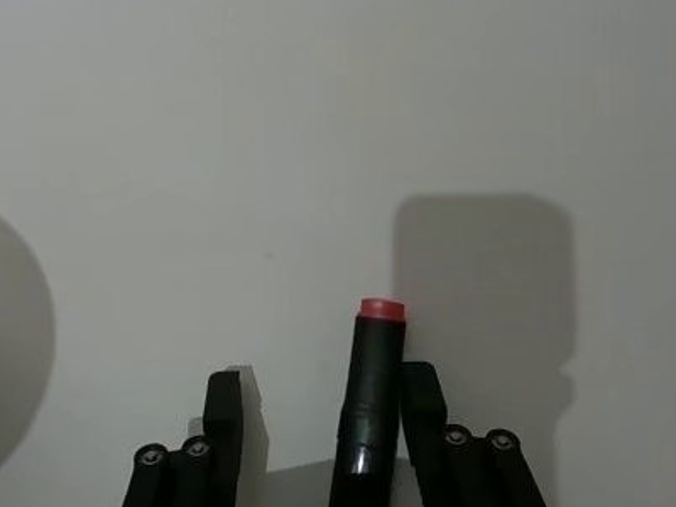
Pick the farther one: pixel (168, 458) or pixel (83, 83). pixel (83, 83)
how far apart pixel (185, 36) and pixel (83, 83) ~3.5cm
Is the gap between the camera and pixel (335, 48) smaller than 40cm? yes
